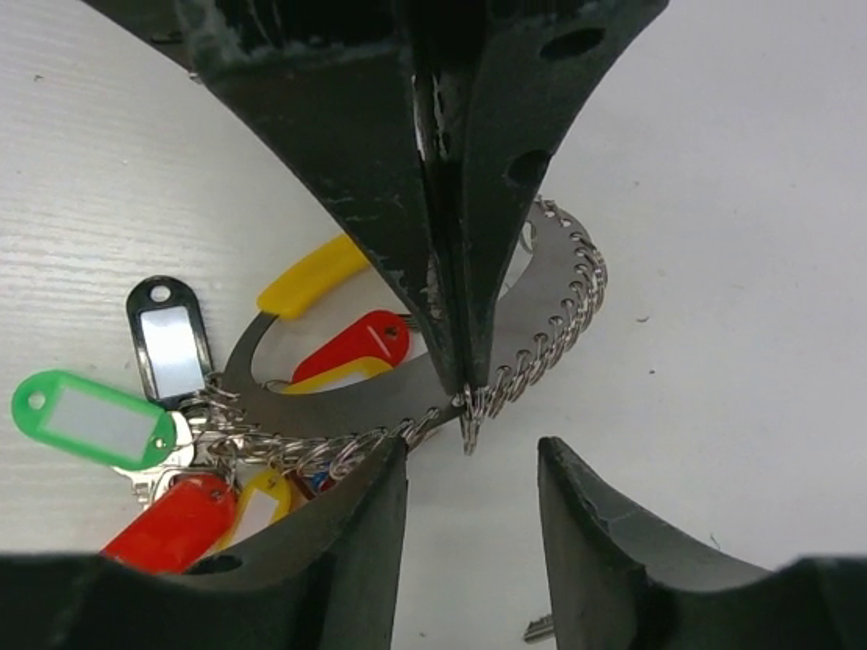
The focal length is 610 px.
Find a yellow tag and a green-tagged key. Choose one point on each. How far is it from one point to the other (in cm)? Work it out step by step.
Yellow tag: pixel (264, 500), depth ≈ 19.8 cm
Green-tagged key: pixel (69, 413), depth ≈ 18.8 cm
Gap in the image plane ≈ 6.5 cm
Depth gap = 19.8 - 18.8 = 1.0 cm
Distance = √(gap in the image plane² + depth gap²) = √(6.5² + 1.0²) = 6.6 cm
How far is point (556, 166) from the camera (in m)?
0.27
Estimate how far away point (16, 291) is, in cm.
19.0
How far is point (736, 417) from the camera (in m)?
0.28
